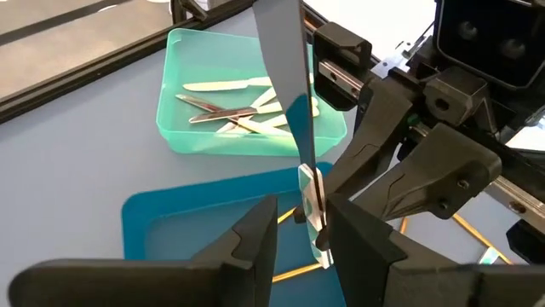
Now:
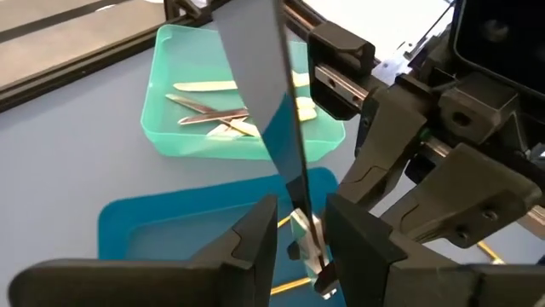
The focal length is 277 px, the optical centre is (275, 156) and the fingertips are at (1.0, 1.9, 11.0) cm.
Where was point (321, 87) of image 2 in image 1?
[324, 80]
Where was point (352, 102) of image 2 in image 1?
[351, 93]
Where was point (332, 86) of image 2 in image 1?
[333, 79]
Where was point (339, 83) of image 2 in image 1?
[339, 77]
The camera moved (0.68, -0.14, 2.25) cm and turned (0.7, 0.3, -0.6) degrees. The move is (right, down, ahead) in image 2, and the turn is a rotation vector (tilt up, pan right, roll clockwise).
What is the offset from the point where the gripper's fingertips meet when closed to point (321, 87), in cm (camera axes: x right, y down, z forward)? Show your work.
Match in image 1: (324, 80)
Lens distortion: small
Without the rotation = (324, 80) rotated by (-0.7, -0.3, 0.6) degrees = (323, 84)
Shift in y = 84 - 87 = -3 px, too small to triangulate
Estimated depth: about 17.7 cm
Right of the camera = (x - centre x) * depth / focal length = (321 - 275) * 17.7 / 277 = 2.9 cm
Down from the camera = (y - centre y) * depth / focal length = (87 - 156) * 17.7 / 277 = -4.4 cm
Offset = (right, down, depth) - fingertips = (2.9, -4.4, 17.7) - (1.0, 1.9, 11.0) = (1.9, -6.3, 6.7) cm
Would the fingertips close on that exact spot? no
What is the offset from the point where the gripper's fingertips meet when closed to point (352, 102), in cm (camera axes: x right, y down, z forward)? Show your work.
Match in image 1: (351, 93)
Lens distortion: small
Without the rotation = (351, 93) rotated by (-0.7, -0.3, 0.6) degrees = (350, 97)
Shift in y = 97 - 102 = -5 px, too small to triangulate
Estimated depth: about 16.0 cm
Right of the camera = (x - centre x) * depth / focal length = (352 - 275) * 16.0 / 277 = 4.4 cm
Down from the camera = (y - centre y) * depth / focal length = (102 - 156) * 16.0 / 277 = -3.1 cm
Offset = (right, down, depth) - fingertips = (4.4, -3.1, 16.0) - (1.0, 1.9, 11.0) = (3.4, -5.0, 5.0) cm
Would the fingertips close on that exact spot? no
